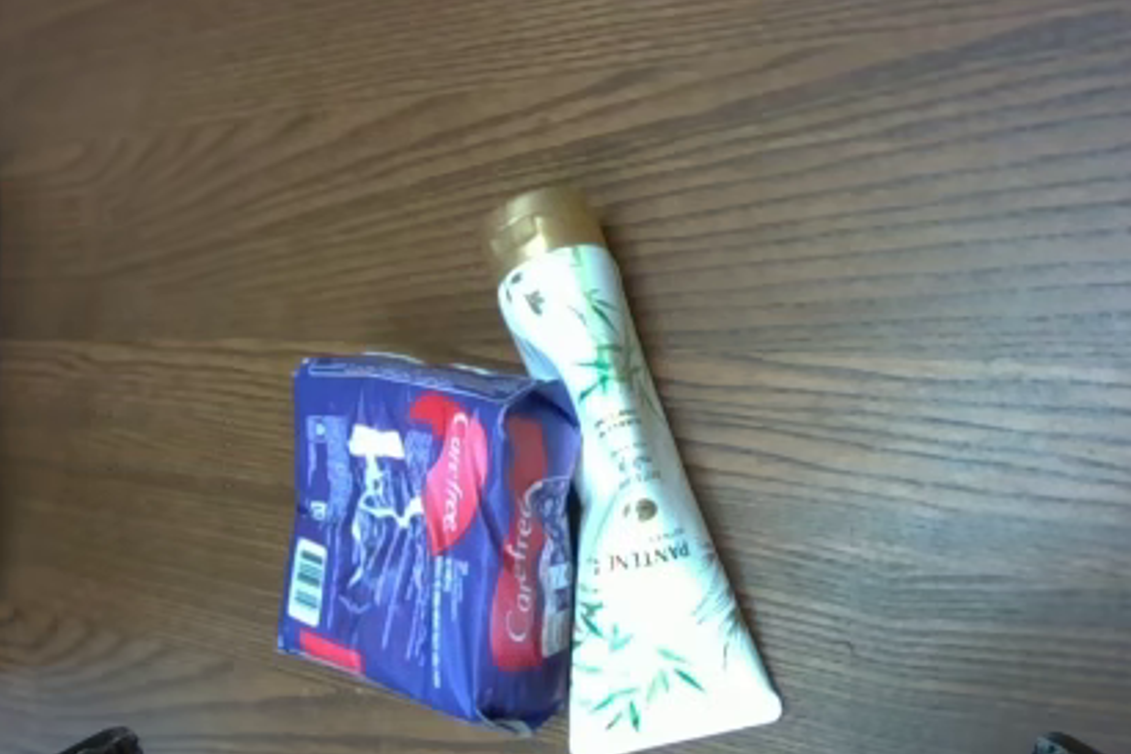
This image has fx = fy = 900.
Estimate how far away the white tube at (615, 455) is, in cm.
33.5
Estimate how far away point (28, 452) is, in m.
0.539
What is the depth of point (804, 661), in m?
0.325
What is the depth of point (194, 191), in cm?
49.2
